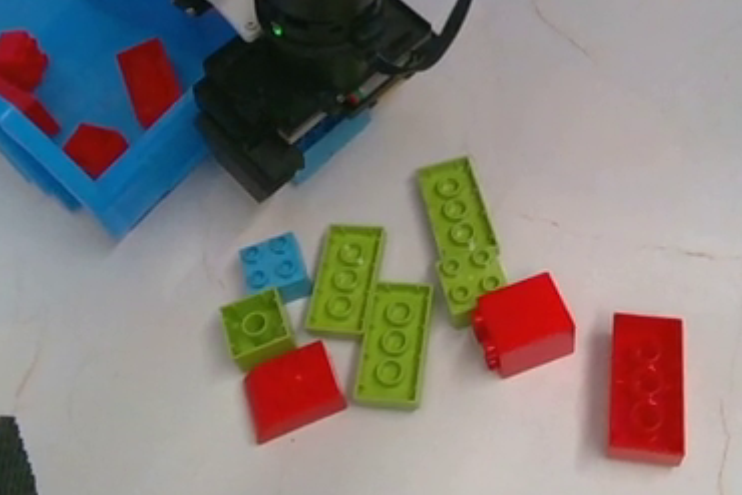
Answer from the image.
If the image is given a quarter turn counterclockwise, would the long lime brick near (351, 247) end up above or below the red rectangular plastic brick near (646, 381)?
below
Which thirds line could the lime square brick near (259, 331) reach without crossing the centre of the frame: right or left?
left
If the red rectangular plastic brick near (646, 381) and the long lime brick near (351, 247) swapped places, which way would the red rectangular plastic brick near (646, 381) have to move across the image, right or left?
left
